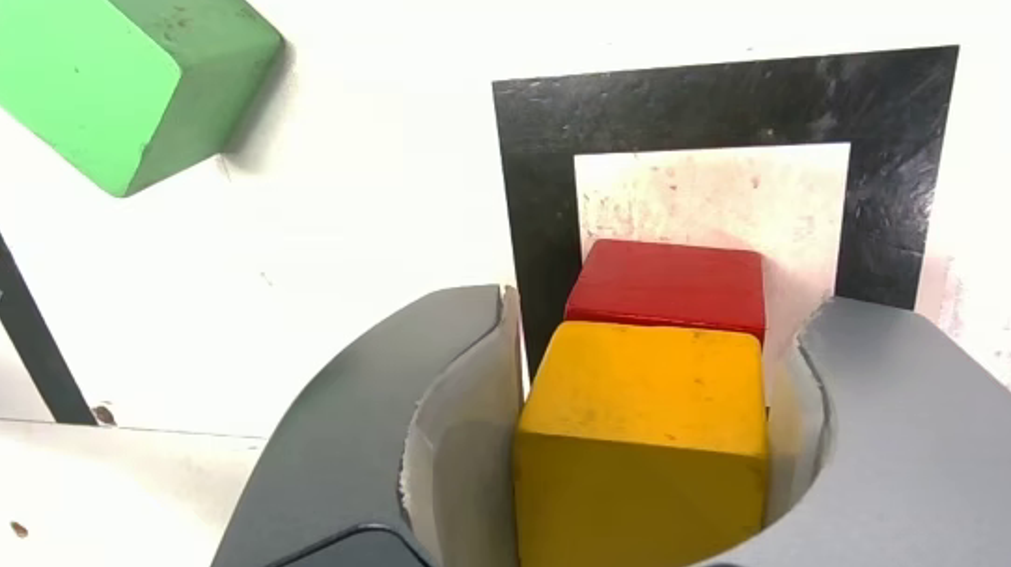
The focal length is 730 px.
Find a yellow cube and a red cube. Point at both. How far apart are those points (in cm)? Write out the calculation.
Yellow cube: at (642, 452), depth ≈ 11.4 cm
Red cube: at (670, 288), depth ≈ 15.6 cm
Offset across the image ≈ 3.3 cm
Depth offset = 15.6 − 11.4 = 4.2 cm
Straight-line distance = √(offset across the image² + depth offset²) = √(3.3² + 4.2²) = 5.3 cm
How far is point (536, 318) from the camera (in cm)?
19.9
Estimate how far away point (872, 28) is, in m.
0.15
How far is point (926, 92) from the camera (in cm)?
14.9
